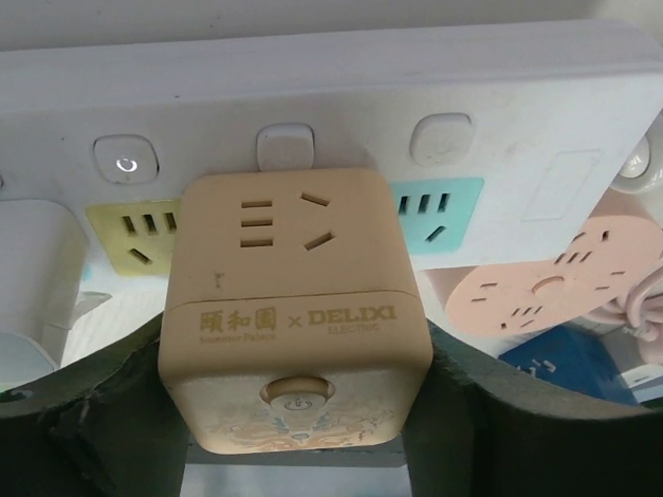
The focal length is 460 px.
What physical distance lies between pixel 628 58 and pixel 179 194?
0.127 meters

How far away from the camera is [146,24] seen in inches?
5.18

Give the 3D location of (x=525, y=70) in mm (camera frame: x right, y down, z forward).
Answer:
(49, -45, 120)

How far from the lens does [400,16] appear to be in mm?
144

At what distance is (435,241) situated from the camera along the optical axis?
16.1 cm

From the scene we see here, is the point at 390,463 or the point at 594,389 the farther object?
the point at 390,463

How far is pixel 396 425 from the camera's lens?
0.380ft

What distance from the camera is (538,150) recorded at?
136 mm

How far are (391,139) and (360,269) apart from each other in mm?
42

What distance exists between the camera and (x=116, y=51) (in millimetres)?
124

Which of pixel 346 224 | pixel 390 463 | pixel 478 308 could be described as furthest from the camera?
pixel 390 463

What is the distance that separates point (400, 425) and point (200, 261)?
65 millimetres

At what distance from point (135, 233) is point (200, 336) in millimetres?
66

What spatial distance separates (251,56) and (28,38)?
6.8 cm

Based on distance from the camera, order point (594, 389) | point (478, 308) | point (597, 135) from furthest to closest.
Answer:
point (594, 389), point (478, 308), point (597, 135)

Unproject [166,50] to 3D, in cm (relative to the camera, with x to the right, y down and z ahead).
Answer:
(-4.6, -5.5, 12.5)

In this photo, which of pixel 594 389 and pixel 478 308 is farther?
pixel 594 389

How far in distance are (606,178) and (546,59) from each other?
0.048m

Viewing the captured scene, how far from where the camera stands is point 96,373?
0.080 m

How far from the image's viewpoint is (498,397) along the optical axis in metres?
0.071

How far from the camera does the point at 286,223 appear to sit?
11.3cm

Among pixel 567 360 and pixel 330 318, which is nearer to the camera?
pixel 330 318

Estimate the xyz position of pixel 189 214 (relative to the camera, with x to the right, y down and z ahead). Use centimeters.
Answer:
(-3.7, -0.9, 11.6)
